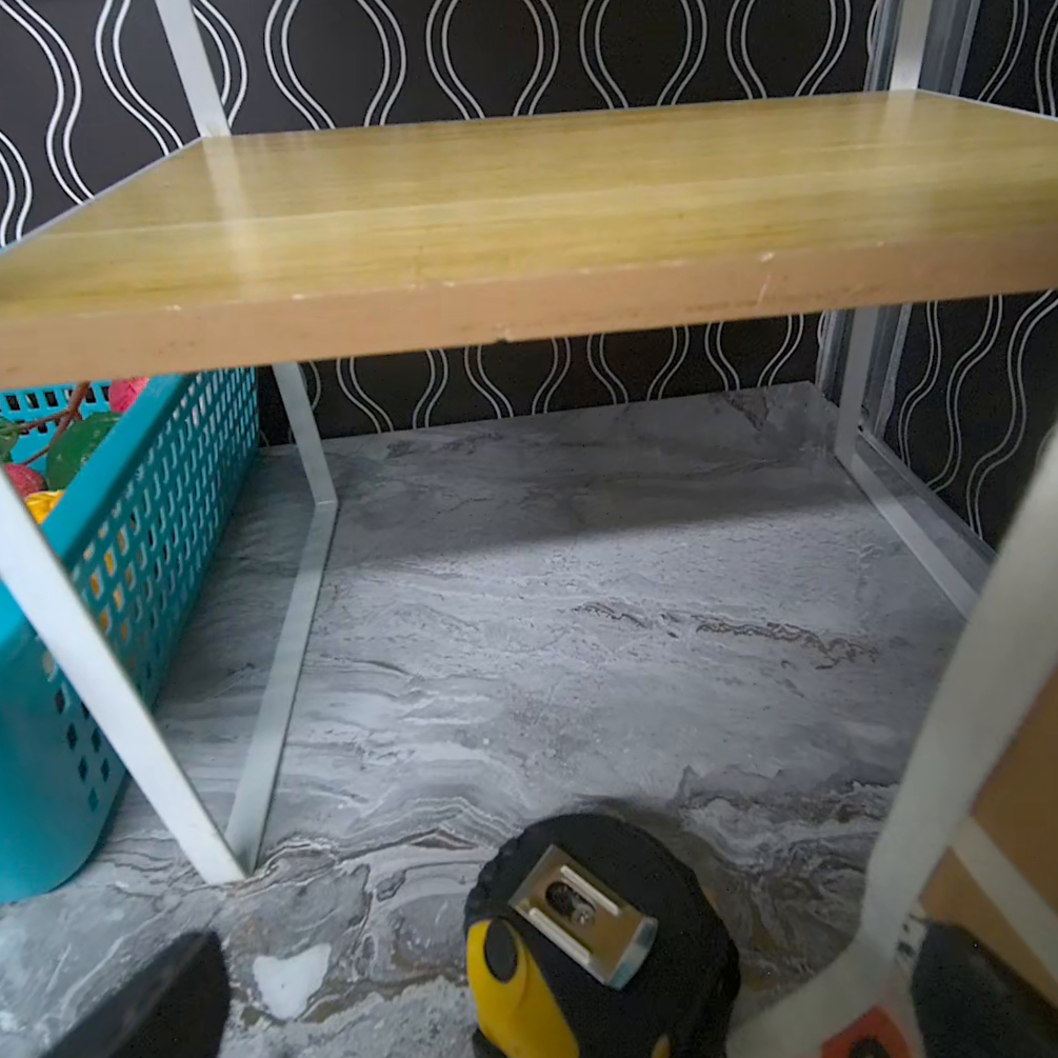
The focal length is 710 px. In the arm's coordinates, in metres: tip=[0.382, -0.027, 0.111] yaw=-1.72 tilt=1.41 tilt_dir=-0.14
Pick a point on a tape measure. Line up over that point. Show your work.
Tape measure: pixel (584, 994)
Where the gripper would land: below the image
Error right in the image ≈ 0.002 m
Error up in the image ≈ 0.030 m
Image right, in the arm's axes = (cos(yaw), sin(yaw)) = (cos(-1.72), sin(-1.72)) = (-0.149, -0.989)
Image up, in the arm's axes = (-sin(yaw), cos(yaw)) = (0.989, -0.149)
Move = error right × image right + error up × image up = 0.002 × (-0.149, -0.989) + 0.030 × (0.989, -0.149) = (0.029, -0.006) m
New position = tip + move = (0.382, -0.027) + (0.029, -0.006) = (0.411, -0.033) m
Length of the move = √(0.029² + (-0.006)²) = 0.030 m
Already lined up (within 0.02 m)? 0.030 ≥ 0.02, so no
